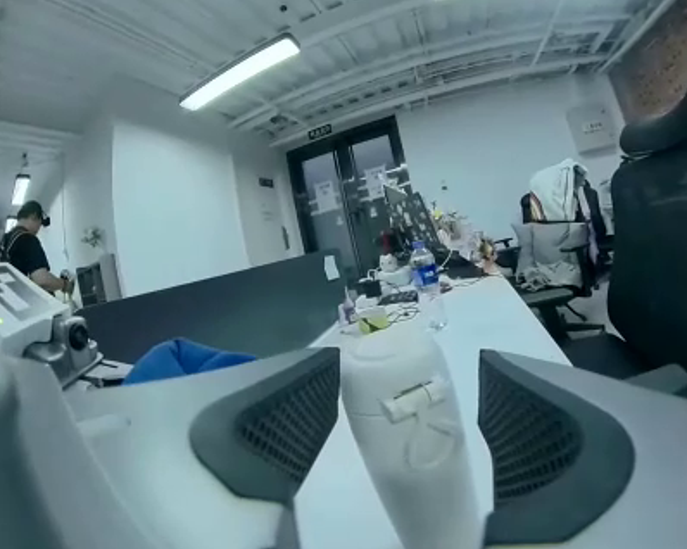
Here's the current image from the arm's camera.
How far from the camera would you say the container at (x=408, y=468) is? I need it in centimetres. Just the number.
12.1
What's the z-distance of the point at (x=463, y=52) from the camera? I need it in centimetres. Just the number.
181.0
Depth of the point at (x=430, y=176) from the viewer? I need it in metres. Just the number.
3.082
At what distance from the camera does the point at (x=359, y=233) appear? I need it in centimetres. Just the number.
381.8
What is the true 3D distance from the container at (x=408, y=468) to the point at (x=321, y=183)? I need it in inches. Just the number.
161.9
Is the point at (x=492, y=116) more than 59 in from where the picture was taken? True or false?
True
